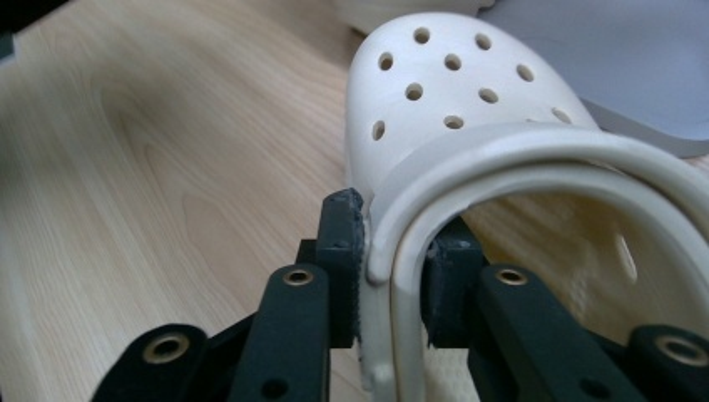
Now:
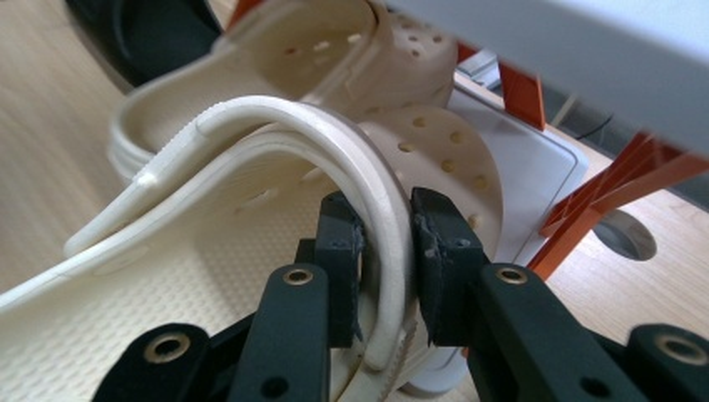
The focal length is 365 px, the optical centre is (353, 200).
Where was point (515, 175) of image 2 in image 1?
out of view
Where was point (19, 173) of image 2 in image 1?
[250, 45]
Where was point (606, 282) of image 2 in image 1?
out of view
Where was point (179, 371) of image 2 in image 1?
on the gripper
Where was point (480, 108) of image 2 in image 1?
out of view
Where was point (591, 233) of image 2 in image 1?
out of view
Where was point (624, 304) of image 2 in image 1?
out of view
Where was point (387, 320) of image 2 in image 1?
moved
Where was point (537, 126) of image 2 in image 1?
out of view
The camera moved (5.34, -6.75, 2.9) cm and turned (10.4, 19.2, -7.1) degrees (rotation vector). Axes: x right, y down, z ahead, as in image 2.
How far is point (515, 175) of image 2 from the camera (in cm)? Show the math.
Match in image 1: out of view, so can't triangulate
Estimated depth ≈ 28.4 cm
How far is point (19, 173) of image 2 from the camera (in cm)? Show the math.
Match in image 1: (250, 45)
Lens distortion: small
With the camera's turn undone = (250, 45) rotated by (-10.4, -19.2, 7.1) degrees = (130, 81)
Shift in x = 130 − 19 = 111 px
Pixels from centre = 130 − 353 = -223 px
Depth = (focal length × move right − pixels from centre × move ahead) ÷ shift = (365 × 5.34 − (-223) × 2.9) ÷ 111 = (1949.1 − (-646.7)) ÷ 111 = 2595.8 ÷ 111 = 23.4 cm
